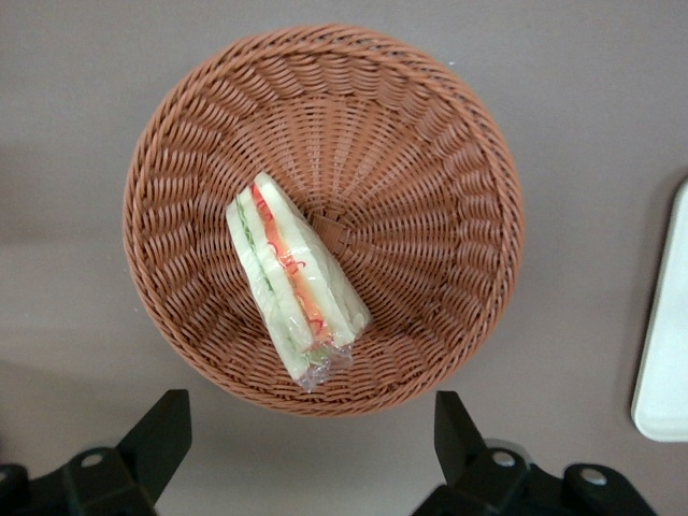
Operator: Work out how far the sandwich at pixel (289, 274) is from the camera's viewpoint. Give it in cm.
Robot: 27.2
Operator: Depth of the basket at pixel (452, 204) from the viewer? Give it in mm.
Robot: 337
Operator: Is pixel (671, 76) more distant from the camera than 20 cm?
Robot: Yes
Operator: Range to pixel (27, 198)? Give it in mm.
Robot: 353
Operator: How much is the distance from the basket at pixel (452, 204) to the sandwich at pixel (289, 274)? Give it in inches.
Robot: 5.9
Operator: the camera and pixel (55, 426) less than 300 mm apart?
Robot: No
